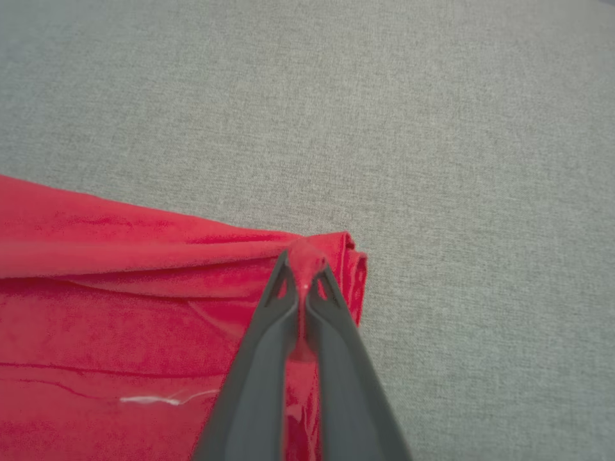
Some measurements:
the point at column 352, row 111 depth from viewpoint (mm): 192
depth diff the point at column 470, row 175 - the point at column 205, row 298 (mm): 35
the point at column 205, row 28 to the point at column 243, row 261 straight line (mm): 177
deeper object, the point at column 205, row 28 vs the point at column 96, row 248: point at column 205, row 28
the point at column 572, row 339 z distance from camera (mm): 151
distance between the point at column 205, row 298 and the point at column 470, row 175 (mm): 155
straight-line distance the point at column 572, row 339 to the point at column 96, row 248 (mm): 230
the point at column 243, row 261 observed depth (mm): 148
